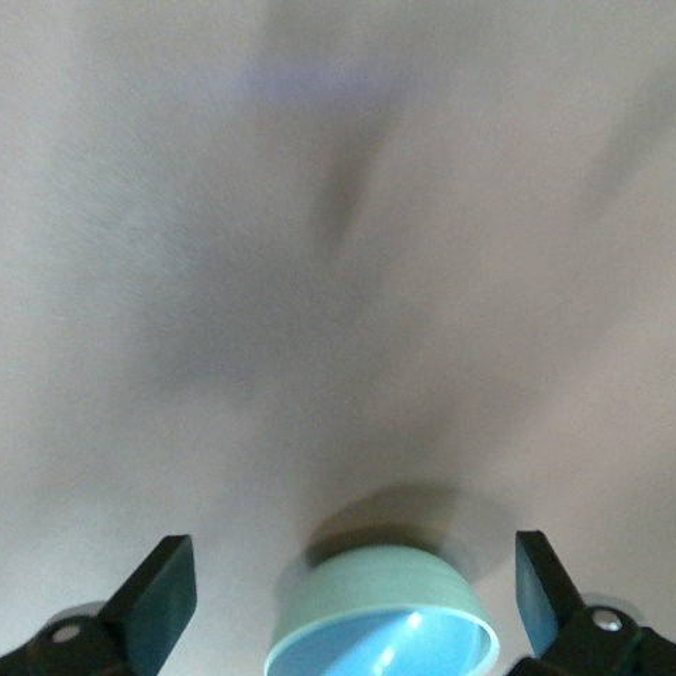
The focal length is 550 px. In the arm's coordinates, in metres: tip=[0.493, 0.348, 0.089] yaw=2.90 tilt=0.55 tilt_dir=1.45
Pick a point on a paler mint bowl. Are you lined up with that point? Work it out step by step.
Paler mint bowl: at (351, 609)
Going straight down, the gripper lands at: (348, 336)
Offset right in the picture ~ -0.008 m
Offset up in the picture ~ -0.140 m
Picture right, in the arm's axes = (cos(yaw), sin(yaw)) = (cos(2.90), sin(2.90)) = (-0.971, 0.239)
Picture up, in the arm's axes = (-sin(yaw), cos(yaw)) = (-0.239, -0.971)
Move = offset right * picture right + offset up * picture up = -0.008 * (-0.971, 0.239) + (-0.140) * (-0.239, -0.971) = (0.041, 0.134) m
New position = tip + move = (0.493, 0.348) + (0.041, 0.134) = (0.534, 0.482) m
Distance to move = sqrt(0.041**2 + 0.134**2) = 0.140 m
Lined up (within 0.02 m)? 0.140 >= 0.02, so no
